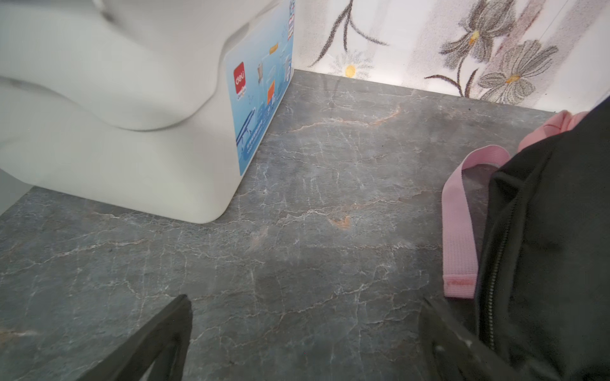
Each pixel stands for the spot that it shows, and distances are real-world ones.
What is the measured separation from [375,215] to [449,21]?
0.332 meters

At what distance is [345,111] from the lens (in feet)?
1.002

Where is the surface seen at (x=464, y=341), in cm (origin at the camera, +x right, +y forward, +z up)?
(4.9, 6.7, -4.5)

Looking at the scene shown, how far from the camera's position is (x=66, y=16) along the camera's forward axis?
70 mm

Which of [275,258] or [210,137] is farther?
[275,258]

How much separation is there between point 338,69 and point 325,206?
0.964 feet

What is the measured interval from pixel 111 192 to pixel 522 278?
29.0 centimetres

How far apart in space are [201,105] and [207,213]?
0.286ft

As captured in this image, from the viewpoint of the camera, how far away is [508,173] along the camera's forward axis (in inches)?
8.52

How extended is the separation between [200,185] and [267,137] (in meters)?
0.123

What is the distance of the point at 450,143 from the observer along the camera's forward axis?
0.930 feet

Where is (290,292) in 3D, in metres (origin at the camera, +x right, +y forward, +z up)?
(-0.013, 0.150, -0.069)

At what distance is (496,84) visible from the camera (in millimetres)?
374

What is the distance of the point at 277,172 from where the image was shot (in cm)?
22.0

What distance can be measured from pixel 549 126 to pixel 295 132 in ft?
0.884

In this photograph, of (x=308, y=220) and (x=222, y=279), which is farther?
(x=308, y=220)

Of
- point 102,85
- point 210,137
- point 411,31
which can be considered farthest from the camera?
point 411,31

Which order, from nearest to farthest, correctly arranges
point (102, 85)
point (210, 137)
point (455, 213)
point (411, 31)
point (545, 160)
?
1. point (102, 85)
2. point (210, 137)
3. point (545, 160)
4. point (455, 213)
5. point (411, 31)

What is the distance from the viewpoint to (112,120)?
3.83 inches

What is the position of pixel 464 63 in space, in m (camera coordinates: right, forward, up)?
(0.261, 0.360, 0.198)

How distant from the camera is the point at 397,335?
0.469 ft

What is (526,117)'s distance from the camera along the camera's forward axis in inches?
13.54

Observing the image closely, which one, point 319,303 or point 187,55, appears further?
point 319,303
